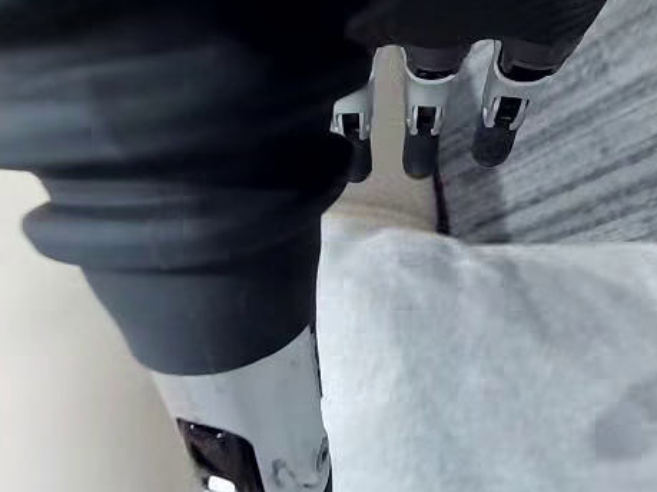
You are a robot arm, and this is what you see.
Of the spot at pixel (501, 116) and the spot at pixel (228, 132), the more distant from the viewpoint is the spot at pixel (501, 116).
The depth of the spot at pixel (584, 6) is 72 millimetres.
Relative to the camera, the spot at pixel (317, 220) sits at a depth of 65 millimetres.
